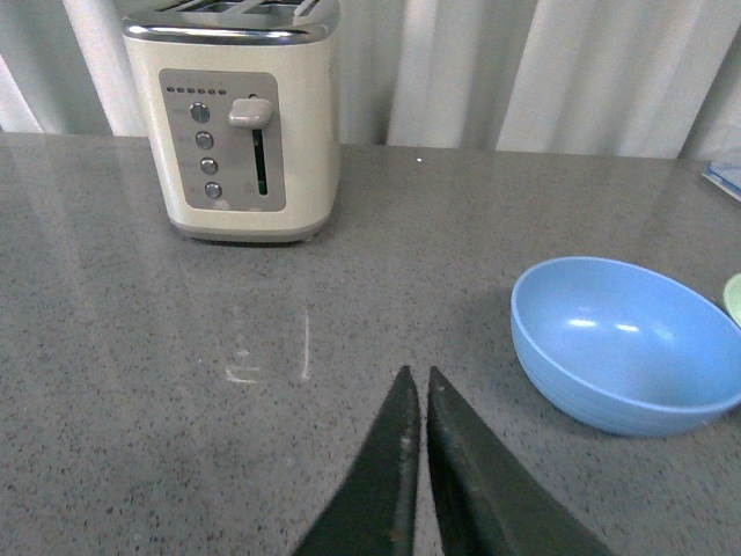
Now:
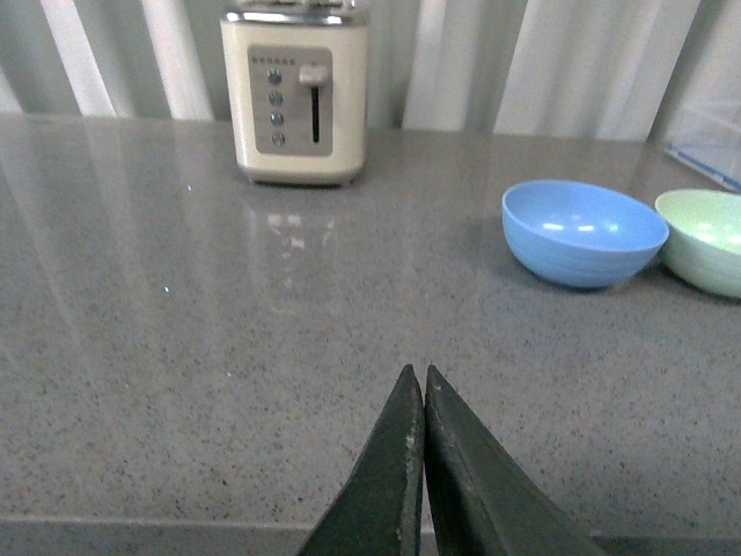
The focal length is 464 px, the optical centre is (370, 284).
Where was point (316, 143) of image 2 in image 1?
[263, 195]
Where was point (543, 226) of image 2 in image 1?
[565, 317]
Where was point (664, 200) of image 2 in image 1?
[732, 287]
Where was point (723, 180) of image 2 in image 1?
out of view
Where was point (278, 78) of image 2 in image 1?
[205, 113]
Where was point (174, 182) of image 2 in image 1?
[91, 236]
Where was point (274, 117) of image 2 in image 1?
[205, 163]
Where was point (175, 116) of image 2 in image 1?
[115, 131]
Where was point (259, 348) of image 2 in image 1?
out of view
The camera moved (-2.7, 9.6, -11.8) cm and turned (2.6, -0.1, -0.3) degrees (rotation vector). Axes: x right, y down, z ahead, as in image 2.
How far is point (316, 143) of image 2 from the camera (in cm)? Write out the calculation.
Match in image 1: (263, 195)
Lens distortion: small
Without the rotation = (263, 195) rotated by (-2.6, 0.1, 0.3) degrees = (265, 216)
Parallax in y = 216 - 143 = 73 px
Pixels from centre = 216 - 284 = -68 px
Depth = (focal length * move down - pixels from centre * move ahead) / parallax = (464 * 9.6 - (-68) * (-11.8)) / 73 = (4454.4 - 802.4) / 73 = 3652 / 73 = 50.0 cm
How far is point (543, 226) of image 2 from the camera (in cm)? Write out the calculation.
Match in image 1: (565, 317)
Lens distortion: small
Without the rotation = (565, 317) rotated by (-2.6, 0.1, 0.3) degrees = (567, 339)
Parallax in y = 339 - 226 = 113 px
Pixels from centre = 339 - 284 = 55 px
Depth = (focal length * move down - pixels from centre * move ahead) / parallax = (464 * 9.6 - 55 * (-11.8)) / 113 = (4454.4 - (-649)) / 113 = 5103.4 / 113 = 45.2 cm
